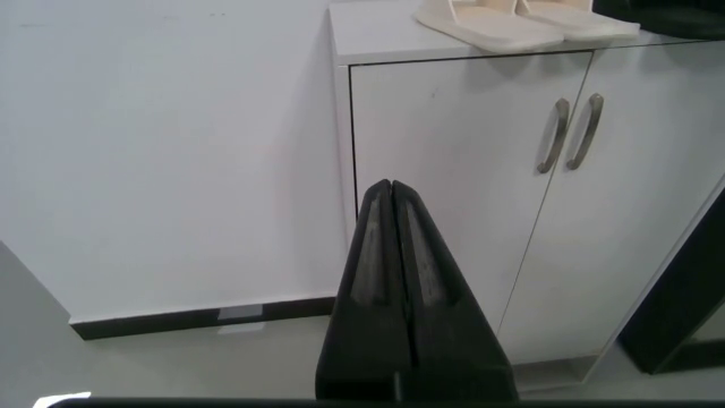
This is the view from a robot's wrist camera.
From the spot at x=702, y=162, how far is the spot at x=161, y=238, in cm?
approximately 74.9 cm

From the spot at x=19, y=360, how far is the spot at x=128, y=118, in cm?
approximately 59.6 cm

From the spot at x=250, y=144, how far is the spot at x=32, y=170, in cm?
approximately 30.8 cm

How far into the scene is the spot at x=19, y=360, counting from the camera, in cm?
approximately 71.5 cm

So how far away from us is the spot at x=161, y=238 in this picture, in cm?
approximately 62.6 cm

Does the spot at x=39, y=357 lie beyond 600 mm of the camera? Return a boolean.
true

